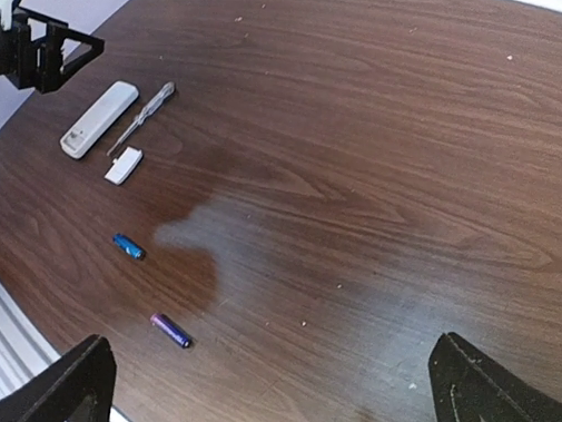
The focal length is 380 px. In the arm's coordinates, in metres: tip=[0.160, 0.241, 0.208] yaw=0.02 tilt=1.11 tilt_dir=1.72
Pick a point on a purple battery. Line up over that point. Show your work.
Purple battery: pixel (158, 320)
Where the gripper would land: (342, 396)
Error right in the image ≈ -0.154 m
Error up in the image ≈ 0.070 m
Image right, in the arm's axes = (cos(yaw), sin(yaw)) = (cos(0.02), sin(0.02)) = (1.000, 0.020)
Image up, in the arm's axes = (-sin(yaw), cos(yaw)) = (-0.020, 1.000)
Move = error right × image right + error up × image up = -0.154 × (1.000, 0.020) + 0.070 × (-0.020, 1.000) = (-0.155, 0.067) m
Target = tip + move = (0.160, 0.241) + (-0.155, 0.067) = (0.005, 0.308) m
Distance to move = √((-0.155)² + 0.067²) = 0.169 m
Lined up to begin with (within 0.02 m)? 0.169 ≥ 0.02, so no
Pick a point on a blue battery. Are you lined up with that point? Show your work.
Blue battery: pixel (124, 242)
Where the gripper would land: (342, 396)
Error right in the image ≈ -0.205 m
Error up in the image ≈ 0.153 m
Image right, in the arm's axes = (cos(yaw), sin(yaw)) = (cos(0.02), sin(0.02)) = (1.000, 0.020)
Image up, in the arm's axes = (-sin(yaw), cos(yaw)) = (-0.020, 1.000)
Move = error right × image right + error up × image up = -0.205 × (1.000, 0.020) + 0.153 × (-0.020, 1.000) = (-0.208, 0.149) m
Target = tip + move = (0.160, 0.241) + (-0.208, 0.149) = (-0.048, 0.390) m
Distance to move = √((-0.208)² + 0.149²) = 0.256 m
Lined up (within 0.02 m)? 0.256 ≥ 0.02, so no
